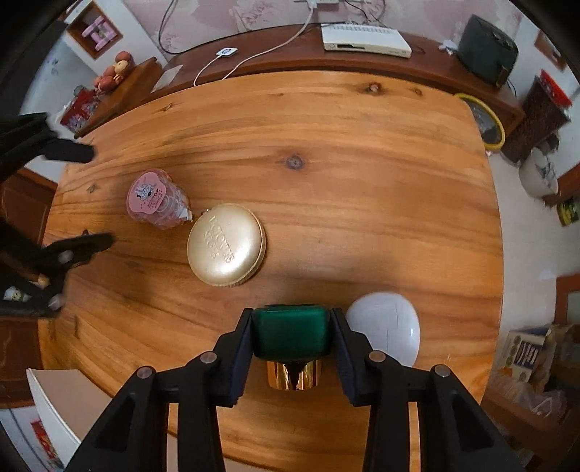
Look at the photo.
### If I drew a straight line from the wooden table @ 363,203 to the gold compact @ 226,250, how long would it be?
9.2 cm

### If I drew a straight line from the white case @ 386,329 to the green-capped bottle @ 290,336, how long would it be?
5.0 cm

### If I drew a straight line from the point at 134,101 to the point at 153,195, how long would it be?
100.0 cm

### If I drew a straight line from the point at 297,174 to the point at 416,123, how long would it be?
11.4 cm

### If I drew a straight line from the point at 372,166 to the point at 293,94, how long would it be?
10.2 cm

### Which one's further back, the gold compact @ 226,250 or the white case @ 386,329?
the gold compact

